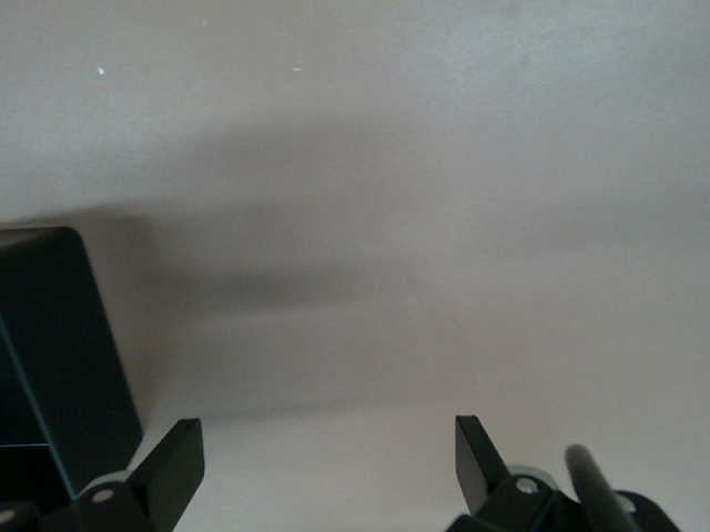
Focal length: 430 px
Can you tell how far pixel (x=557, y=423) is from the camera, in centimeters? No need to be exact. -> 39cm
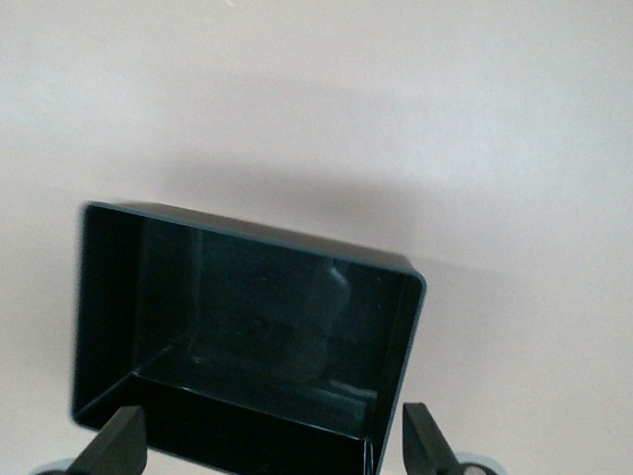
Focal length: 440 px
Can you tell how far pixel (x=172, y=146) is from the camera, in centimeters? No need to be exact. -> 48cm
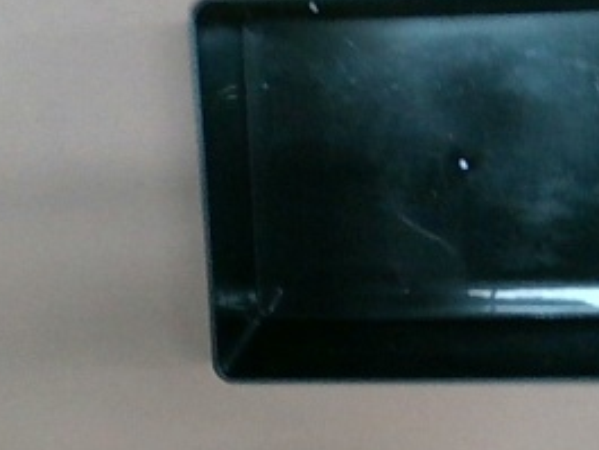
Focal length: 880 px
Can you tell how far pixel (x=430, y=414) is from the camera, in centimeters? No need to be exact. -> 65cm
